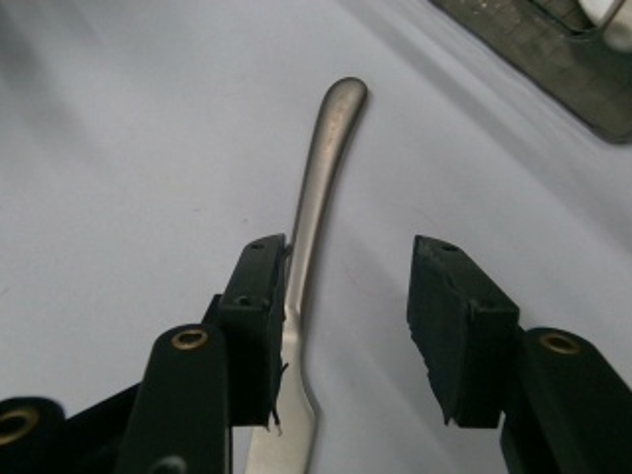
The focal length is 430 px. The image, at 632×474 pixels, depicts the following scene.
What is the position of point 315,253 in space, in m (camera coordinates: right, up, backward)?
(0.000, -0.007, -0.168)

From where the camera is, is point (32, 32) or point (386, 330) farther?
point (32, 32)

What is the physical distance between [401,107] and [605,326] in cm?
11.3

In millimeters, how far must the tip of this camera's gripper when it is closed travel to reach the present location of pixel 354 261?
54

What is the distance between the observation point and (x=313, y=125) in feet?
0.616

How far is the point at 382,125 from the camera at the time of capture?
0.184 metres

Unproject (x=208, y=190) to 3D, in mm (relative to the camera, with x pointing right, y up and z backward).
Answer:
(-46, 20, -183)

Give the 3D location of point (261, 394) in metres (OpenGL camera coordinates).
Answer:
(-0.009, -0.027, -0.073)

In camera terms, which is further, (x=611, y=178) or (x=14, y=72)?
(x=14, y=72)

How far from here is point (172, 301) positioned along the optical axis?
0.554 feet

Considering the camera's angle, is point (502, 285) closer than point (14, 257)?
Yes

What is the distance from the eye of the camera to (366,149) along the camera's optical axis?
0.593 ft

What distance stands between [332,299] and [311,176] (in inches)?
2.04

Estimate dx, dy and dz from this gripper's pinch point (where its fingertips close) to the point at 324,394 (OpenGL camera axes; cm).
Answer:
(-0.3, -4.9, -3.8)

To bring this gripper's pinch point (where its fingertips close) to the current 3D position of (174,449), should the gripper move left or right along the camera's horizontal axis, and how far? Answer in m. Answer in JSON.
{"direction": "left", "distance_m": 0.022}

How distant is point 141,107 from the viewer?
202 millimetres

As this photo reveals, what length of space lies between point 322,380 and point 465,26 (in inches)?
6.52

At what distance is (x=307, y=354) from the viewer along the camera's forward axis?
15.6 centimetres

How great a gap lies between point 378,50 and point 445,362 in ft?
0.523

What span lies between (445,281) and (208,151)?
0.138 m

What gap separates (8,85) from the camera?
0.714 ft

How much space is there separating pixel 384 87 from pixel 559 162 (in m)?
0.078

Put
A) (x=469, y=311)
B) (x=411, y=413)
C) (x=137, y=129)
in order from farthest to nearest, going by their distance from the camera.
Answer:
1. (x=137, y=129)
2. (x=411, y=413)
3. (x=469, y=311)

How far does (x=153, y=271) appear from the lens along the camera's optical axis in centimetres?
17.4

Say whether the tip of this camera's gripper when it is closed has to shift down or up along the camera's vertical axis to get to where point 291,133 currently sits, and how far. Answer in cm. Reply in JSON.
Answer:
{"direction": "up", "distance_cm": 5.2}

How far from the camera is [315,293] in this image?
0.163 metres

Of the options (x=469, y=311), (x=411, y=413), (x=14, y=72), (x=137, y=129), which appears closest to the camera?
(x=469, y=311)
